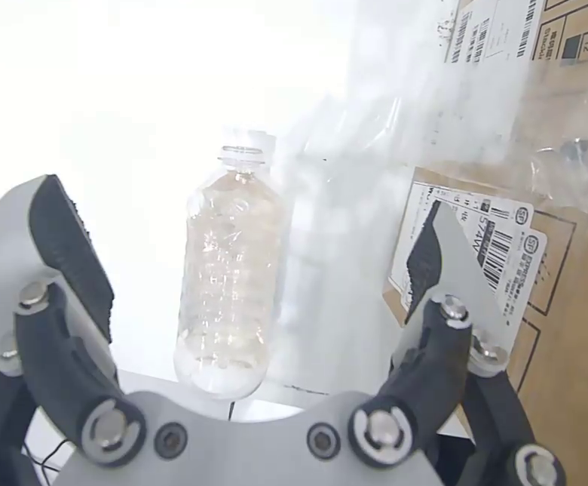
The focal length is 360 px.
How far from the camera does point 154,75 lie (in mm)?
242

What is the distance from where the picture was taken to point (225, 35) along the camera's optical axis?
0.775 ft

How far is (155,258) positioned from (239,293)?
0.257ft

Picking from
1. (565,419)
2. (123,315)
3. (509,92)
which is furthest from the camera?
(123,315)

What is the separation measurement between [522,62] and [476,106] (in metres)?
0.041

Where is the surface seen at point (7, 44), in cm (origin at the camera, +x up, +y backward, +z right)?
(15.0, -22.7, -22.0)

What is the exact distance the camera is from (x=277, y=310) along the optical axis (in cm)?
30.3

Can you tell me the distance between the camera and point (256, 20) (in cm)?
23.4

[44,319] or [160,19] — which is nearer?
[44,319]

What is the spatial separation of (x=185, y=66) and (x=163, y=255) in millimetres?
148

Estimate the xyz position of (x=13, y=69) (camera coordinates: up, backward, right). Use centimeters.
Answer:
(13.2, -23.3, -21.6)

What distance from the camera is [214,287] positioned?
0.262 metres

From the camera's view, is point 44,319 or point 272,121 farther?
point 272,121

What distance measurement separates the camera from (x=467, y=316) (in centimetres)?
9.2

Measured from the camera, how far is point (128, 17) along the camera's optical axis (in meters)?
0.227

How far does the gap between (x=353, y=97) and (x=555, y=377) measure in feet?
0.647

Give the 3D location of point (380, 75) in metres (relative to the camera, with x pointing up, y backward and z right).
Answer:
(0.120, -0.252, 0.063)

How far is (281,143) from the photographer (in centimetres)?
26.4

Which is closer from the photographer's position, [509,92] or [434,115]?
[509,92]

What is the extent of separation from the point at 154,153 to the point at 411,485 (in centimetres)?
25.7

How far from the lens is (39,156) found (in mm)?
256

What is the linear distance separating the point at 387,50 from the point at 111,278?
11.00 inches

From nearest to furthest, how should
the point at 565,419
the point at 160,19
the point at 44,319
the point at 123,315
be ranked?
the point at 44,319 → the point at 565,419 → the point at 160,19 → the point at 123,315
